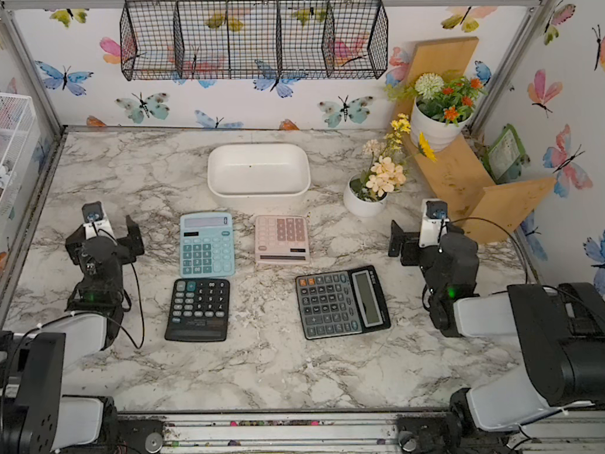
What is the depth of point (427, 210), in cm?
83.0
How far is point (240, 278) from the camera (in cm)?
95.4
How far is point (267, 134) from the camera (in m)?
1.226
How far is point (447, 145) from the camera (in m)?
1.071
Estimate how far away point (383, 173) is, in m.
0.911
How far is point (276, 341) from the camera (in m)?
0.868
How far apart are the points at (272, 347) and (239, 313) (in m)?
0.093
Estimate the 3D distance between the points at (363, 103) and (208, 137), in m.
0.432
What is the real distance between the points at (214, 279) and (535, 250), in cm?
75.6
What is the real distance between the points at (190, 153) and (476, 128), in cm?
80.5
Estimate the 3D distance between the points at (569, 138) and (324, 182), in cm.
52.4
